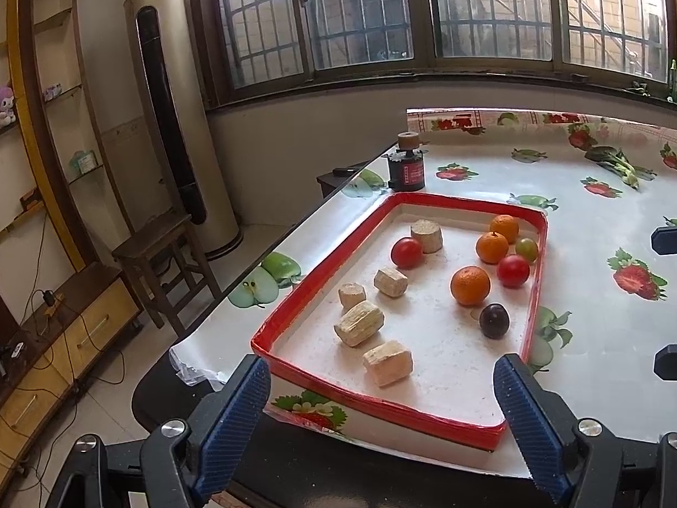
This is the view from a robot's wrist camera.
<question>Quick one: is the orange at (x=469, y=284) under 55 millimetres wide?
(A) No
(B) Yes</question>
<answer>(B) Yes</answer>
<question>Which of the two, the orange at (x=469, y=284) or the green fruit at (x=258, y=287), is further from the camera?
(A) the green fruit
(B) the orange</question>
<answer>(A) the green fruit</answer>
